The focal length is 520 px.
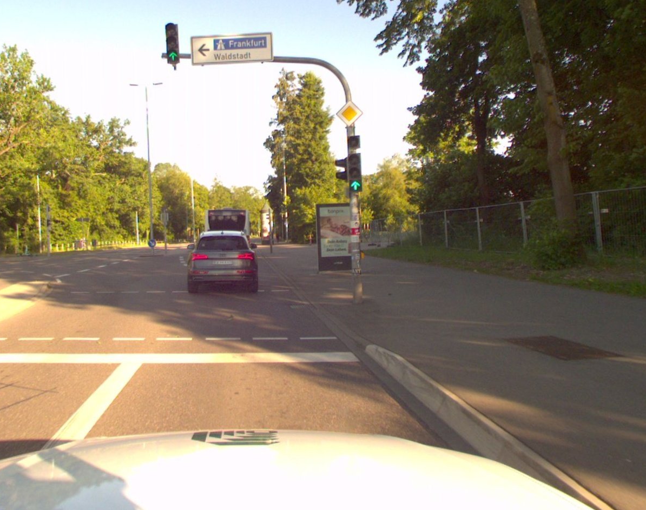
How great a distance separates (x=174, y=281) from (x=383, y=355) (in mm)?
11832

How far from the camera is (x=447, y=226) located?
2660cm

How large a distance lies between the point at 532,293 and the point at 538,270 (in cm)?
344

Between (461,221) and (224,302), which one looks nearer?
(224,302)

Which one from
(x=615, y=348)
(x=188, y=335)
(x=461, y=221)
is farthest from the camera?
(x=461, y=221)

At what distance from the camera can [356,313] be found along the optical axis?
33.6 feet

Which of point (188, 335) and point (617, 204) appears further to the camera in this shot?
point (617, 204)

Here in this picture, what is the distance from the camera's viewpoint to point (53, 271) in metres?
21.5

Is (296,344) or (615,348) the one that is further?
(296,344)

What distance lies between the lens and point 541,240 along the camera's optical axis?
1441cm

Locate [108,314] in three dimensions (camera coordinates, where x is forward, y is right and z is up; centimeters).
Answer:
(971, -422, -116)

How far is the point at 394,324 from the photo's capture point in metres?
8.69

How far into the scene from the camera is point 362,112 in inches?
447

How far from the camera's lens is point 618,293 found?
10372 mm

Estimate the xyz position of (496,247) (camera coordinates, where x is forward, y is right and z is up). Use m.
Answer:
(22.28, 6.53, 0.33)

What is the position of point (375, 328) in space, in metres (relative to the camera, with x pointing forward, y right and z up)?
(8.55, 0.72, -1.12)

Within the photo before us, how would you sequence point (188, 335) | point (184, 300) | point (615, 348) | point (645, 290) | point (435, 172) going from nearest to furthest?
point (615, 348), point (188, 335), point (645, 290), point (184, 300), point (435, 172)

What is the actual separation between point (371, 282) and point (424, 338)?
810cm

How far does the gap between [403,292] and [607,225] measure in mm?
8719

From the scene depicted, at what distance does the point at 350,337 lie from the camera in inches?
318

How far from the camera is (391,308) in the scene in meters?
10.6

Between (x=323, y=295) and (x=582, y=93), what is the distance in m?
14.7

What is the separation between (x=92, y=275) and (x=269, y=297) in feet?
32.4
